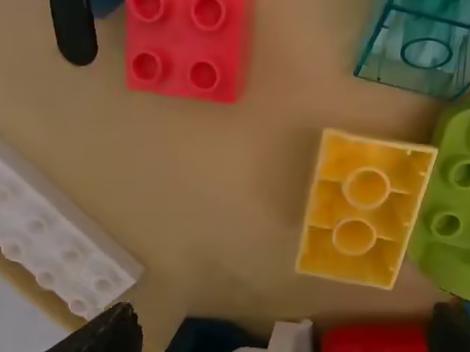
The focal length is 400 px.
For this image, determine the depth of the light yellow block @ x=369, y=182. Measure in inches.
4.7 inches

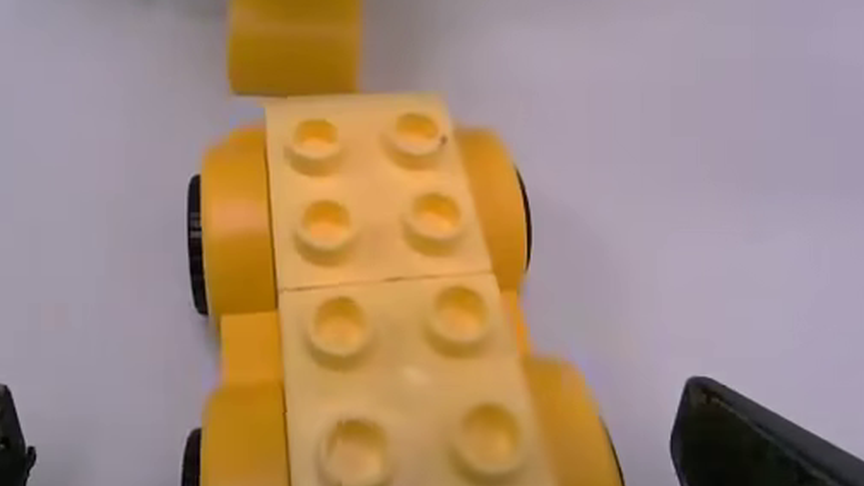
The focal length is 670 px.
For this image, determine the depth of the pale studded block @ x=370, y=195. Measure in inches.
4.1 inches

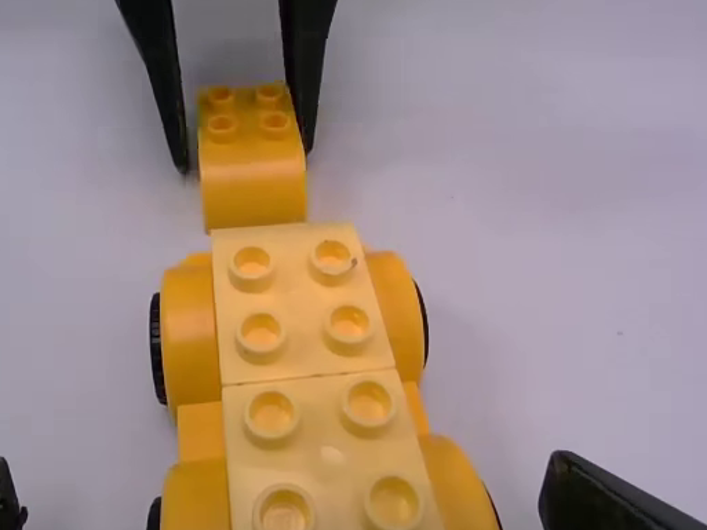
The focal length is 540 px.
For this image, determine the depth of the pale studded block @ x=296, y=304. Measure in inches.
4.1 inches

